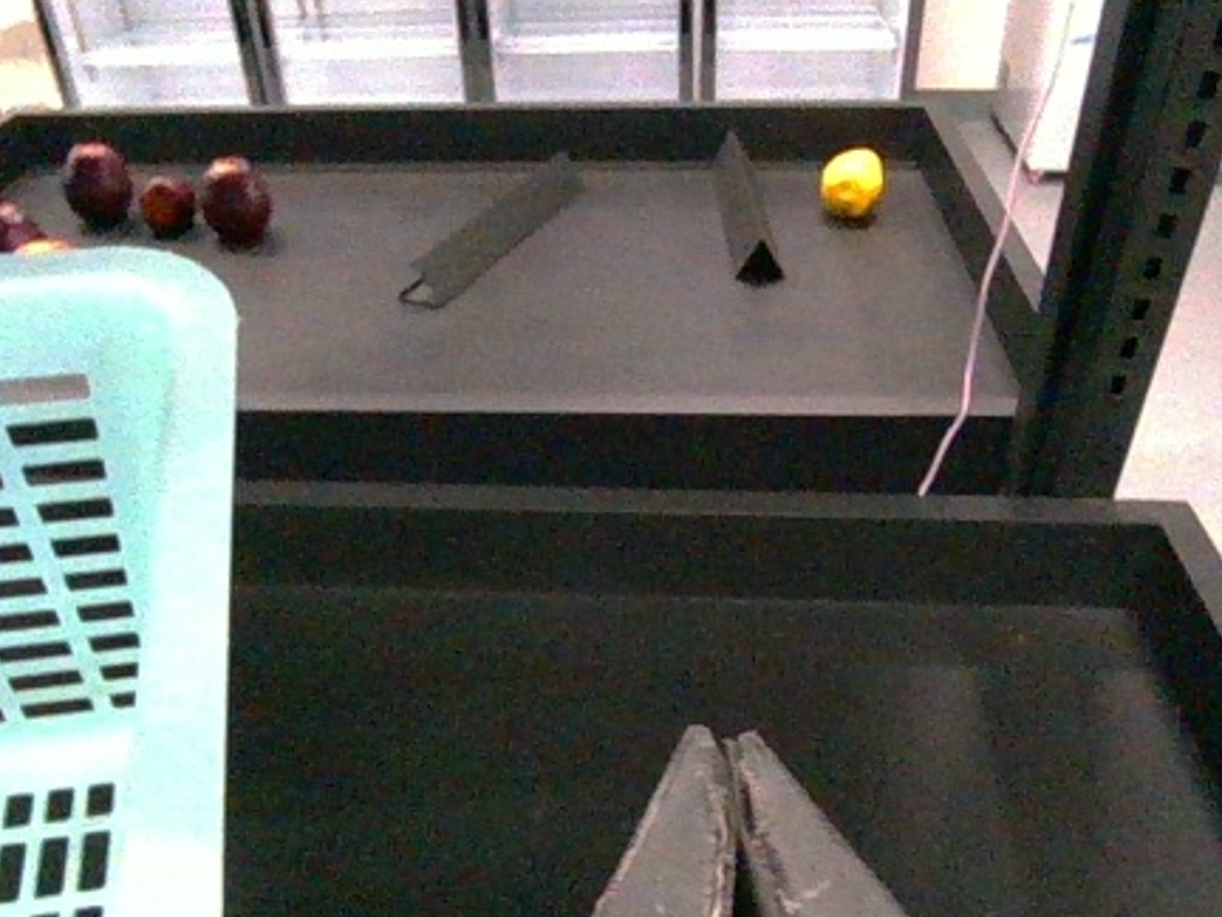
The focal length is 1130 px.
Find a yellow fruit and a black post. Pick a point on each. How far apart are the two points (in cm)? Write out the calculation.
Yellow fruit: pixel (852, 179), depth ≈ 120.6 cm
Black post: pixel (1138, 140), depth ≈ 59.4 cm
Difference across the image ≈ 16.6 cm
Depth difference = 120.6 - 59.4 = 61.2 cm
Straight-line distance = √(difference across the image² + depth difference²) = √(16.6² + 61.2²) = 63.4 cm
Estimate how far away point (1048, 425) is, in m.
0.714
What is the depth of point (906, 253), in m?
1.145
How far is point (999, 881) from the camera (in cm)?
56.2
